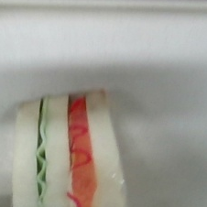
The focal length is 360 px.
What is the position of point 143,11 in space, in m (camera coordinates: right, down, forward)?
(0.020, -0.047, 0.188)

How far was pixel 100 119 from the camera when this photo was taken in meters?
0.18

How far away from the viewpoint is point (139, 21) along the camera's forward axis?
7.40 inches

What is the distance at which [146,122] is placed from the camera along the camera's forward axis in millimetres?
199

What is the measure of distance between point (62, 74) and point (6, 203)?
0.269 ft

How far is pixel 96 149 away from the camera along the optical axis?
0.17 m

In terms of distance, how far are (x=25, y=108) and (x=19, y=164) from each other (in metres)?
0.03

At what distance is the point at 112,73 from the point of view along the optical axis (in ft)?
0.63

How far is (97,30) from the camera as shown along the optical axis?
0.19 metres

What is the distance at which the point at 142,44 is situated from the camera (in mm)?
190

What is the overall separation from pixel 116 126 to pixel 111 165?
0.124 ft

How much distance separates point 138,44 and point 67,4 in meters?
0.04

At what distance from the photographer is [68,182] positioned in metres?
0.16

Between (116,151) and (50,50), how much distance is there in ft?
0.21

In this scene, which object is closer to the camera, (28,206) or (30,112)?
(28,206)

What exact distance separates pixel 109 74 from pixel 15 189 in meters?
0.08

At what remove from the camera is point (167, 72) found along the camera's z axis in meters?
0.20

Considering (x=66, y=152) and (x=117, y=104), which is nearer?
(x=66, y=152)

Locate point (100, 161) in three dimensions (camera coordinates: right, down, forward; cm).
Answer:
(-0.2, 2.7, 16.4)

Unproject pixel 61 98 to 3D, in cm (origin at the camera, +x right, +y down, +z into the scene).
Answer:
(-2.2, -0.2, 18.8)
